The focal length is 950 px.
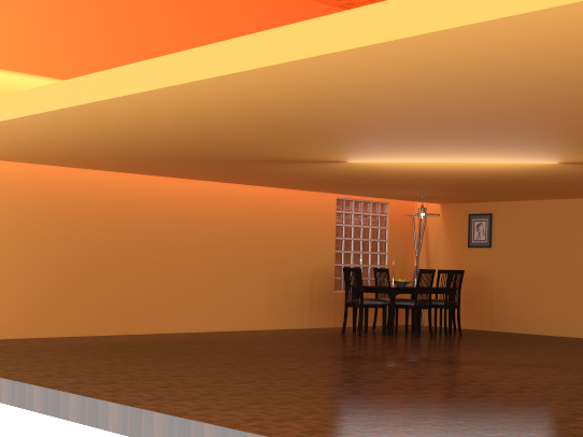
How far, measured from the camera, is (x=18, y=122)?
6342 millimetres

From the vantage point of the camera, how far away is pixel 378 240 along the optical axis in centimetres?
1331

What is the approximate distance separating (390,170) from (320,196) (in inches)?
134

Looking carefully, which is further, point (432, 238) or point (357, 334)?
point (432, 238)

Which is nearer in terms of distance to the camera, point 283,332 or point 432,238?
point 283,332

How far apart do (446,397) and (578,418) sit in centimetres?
89

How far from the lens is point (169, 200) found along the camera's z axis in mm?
10722

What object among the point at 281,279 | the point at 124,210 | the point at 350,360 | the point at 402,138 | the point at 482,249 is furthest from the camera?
the point at 482,249

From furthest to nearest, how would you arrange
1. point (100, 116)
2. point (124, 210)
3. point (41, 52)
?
point (124, 210) > point (41, 52) > point (100, 116)

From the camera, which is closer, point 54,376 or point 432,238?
point 54,376

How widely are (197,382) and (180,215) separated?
4.73 m

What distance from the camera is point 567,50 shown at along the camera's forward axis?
162 inches

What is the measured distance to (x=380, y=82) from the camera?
15.9 feet

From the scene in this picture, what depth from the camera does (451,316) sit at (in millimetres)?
12072

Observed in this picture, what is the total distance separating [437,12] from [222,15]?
25.6ft

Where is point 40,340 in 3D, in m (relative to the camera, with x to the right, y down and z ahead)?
(-2.47, 1.20, 9.18)

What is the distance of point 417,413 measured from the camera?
206 inches

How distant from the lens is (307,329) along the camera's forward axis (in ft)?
39.4

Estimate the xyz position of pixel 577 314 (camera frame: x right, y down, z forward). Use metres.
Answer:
(3.51, 1.20, 12.04)

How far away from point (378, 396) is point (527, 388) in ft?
4.23

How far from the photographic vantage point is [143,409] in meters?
5.03

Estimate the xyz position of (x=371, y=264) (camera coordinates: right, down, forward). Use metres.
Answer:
(1.09, 0.63, 13.20)

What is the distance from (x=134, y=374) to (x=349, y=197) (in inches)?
261
